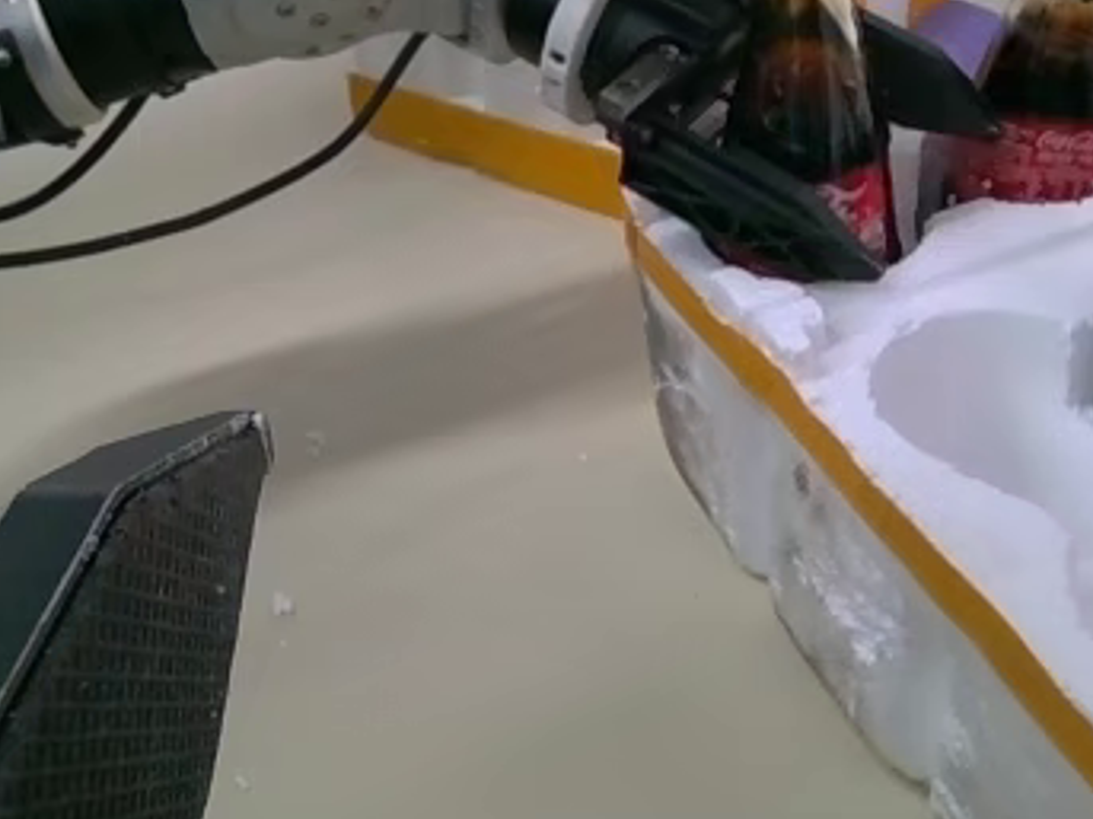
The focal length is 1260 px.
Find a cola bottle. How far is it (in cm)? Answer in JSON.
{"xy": [801, 113], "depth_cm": 33.9}
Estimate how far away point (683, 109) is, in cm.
35.8
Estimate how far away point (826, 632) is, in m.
0.345
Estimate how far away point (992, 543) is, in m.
0.264
